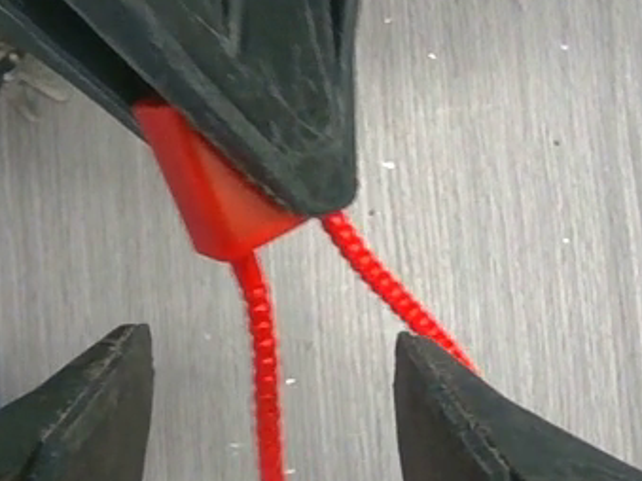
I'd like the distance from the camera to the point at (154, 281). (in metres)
~0.322 m.
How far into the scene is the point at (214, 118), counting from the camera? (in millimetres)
~129 mm.
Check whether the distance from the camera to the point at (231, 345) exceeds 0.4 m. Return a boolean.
False
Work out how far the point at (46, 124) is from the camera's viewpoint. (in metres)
~0.326 m.
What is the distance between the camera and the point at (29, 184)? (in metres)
~0.323 m.
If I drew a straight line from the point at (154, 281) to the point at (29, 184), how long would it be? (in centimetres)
~6.4 cm.
